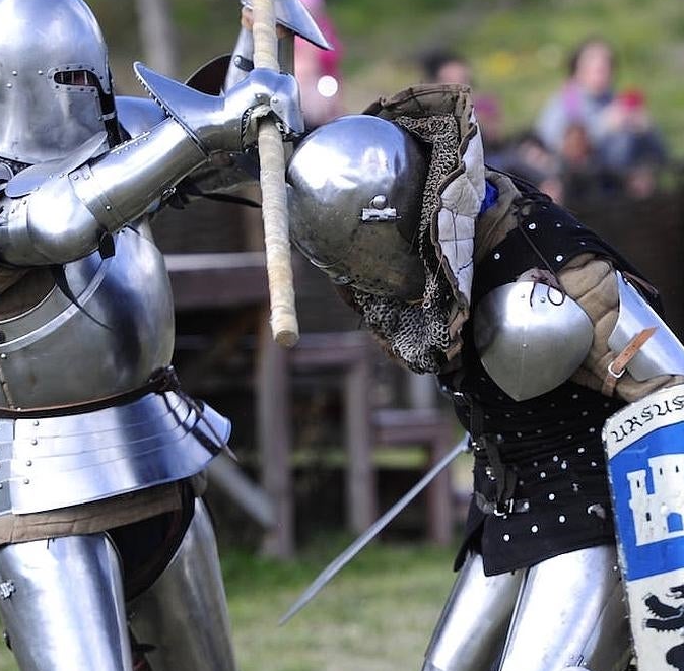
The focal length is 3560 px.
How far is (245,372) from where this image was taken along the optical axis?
1556 centimetres

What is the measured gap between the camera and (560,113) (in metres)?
22.0

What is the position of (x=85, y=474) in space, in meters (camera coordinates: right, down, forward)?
(-0.53, 0.29, 7.42)

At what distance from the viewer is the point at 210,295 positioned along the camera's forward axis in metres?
13.4

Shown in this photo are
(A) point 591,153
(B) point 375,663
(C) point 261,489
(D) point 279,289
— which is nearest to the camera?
(D) point 279,289

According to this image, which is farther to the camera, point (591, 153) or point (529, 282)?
point (591, 153)

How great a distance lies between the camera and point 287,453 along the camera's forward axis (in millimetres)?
14567

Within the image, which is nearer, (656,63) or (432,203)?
(432,203)

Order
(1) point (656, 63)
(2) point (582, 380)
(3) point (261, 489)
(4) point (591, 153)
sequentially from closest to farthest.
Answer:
(2) point (582, 380) → (3) point (261, 489) → (4) point (591, 153) → (1) point (656, 63)

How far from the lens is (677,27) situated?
136ft

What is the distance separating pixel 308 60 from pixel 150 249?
840cm

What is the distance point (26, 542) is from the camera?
738 cm

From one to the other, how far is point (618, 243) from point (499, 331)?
1518cm

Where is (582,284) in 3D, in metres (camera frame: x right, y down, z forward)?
(0.49, -0.10, 7.27)

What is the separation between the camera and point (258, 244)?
17.7 metres

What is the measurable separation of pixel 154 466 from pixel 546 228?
98 centimetres

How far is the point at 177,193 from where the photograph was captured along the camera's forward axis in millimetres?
8187

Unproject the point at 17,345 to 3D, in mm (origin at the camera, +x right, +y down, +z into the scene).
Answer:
(-679, 21, 7460)

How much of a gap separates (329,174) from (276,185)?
0.34m

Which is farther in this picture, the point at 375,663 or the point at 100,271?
the point at 375,663

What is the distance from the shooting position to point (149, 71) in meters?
7.10

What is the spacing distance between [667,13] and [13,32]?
116ft

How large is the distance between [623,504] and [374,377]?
30.0ft
